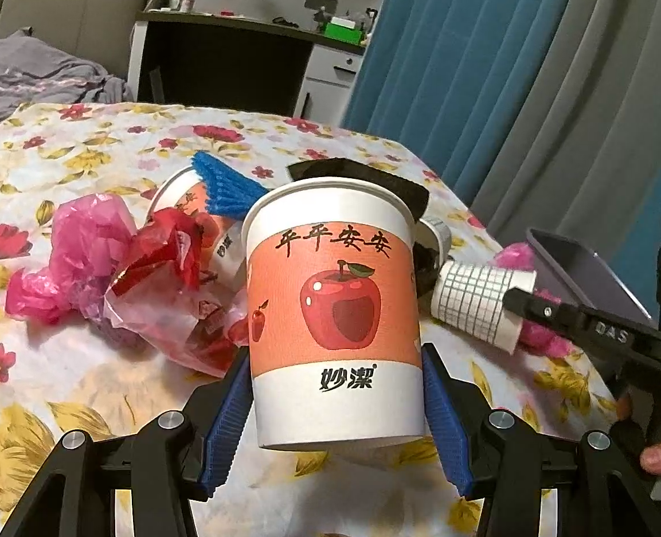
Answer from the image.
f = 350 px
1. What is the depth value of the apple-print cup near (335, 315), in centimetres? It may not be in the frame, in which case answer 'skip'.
roughly 9.4 cm
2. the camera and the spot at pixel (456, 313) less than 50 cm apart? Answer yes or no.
yes
